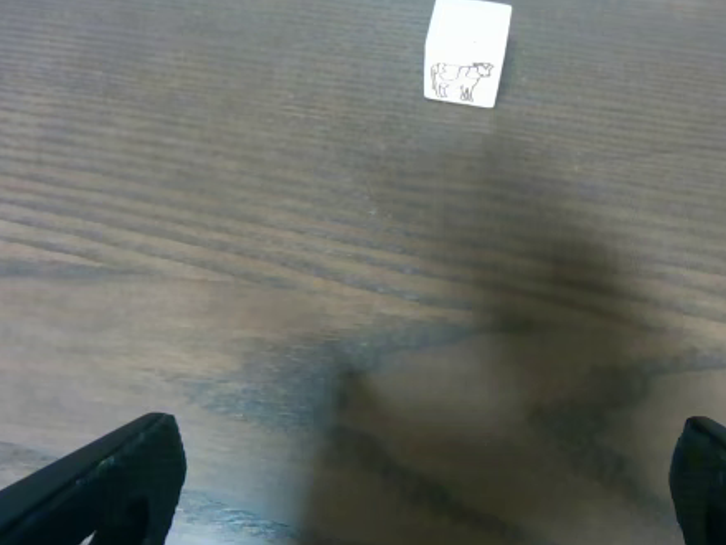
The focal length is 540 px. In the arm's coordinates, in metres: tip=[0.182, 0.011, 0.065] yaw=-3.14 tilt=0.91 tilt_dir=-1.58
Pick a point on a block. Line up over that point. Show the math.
Block: pixel (469, 22)
Where the gripper would land: (412, 476)
Offset right in the image ≈ 0.018 m
Offset up in the image ≈ 0.163 m
Image right, in the arm's axes = (cos(yaw), sin(yaw)) = (cos(-3.14), sin(-3.14)) = (-1.000, -0.002)
Image up, in the arm's axes = (-sin(yaw), cos(yaw)) = (0.002, -1.000)
Move = offset right × image right + offset up × image up = 0.018 × (-1.000, -0.002) + 0.163 × (0.002, -1.000) = (-0.018, -0.163) m
Goal = tip + move = (0.182, 0.011) + (-0.018, -0.163) = (0.164, -0.152) m
Length of the move = √((-0.018)² + (-0.163)²) = 0.164 m
Lined up before moving (within 0.02 m)? 0.164 ≥ 0.02, so no
